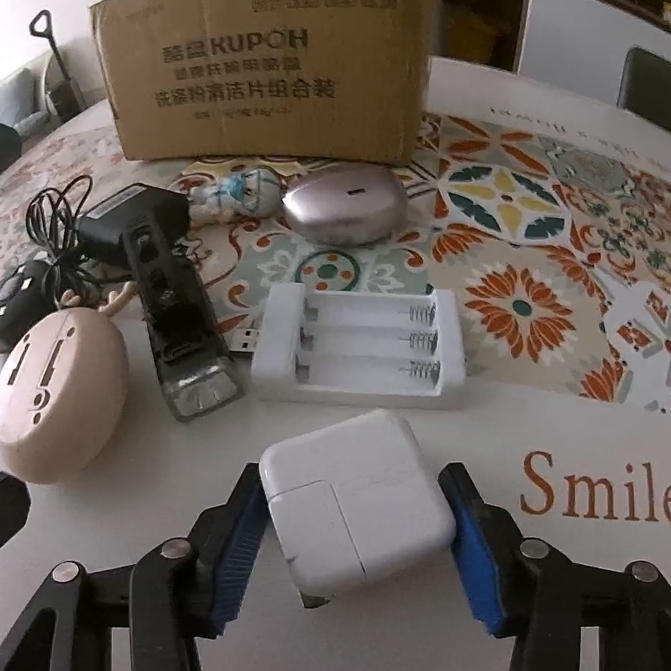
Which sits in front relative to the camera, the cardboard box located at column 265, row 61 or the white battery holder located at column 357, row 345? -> The white battery holder.
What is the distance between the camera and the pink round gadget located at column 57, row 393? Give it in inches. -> About 4.0in.
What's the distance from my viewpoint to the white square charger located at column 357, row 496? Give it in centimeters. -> About 9.5cm.
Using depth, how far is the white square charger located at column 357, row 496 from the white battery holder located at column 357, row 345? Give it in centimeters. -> About 6.6cm.
